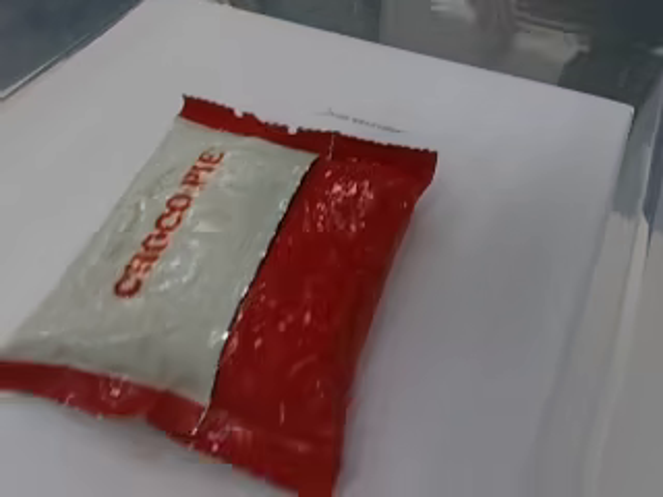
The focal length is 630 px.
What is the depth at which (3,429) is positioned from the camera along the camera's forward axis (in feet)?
0.52

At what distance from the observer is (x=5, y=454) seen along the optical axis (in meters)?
0.15
